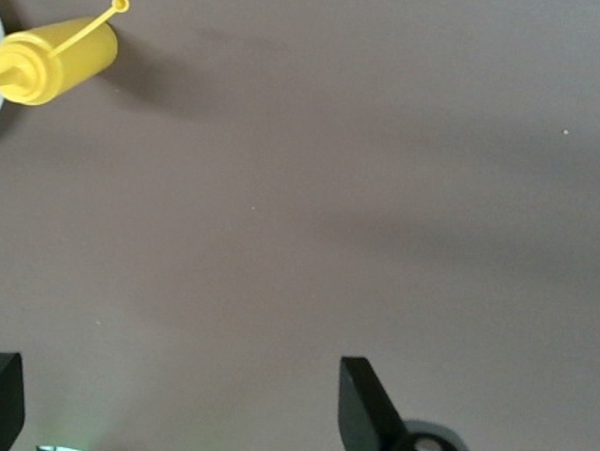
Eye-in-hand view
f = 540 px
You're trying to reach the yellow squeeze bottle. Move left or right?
left
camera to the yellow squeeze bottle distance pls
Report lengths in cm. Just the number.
33.9
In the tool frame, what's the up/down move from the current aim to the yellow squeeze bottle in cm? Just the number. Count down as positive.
-10.6
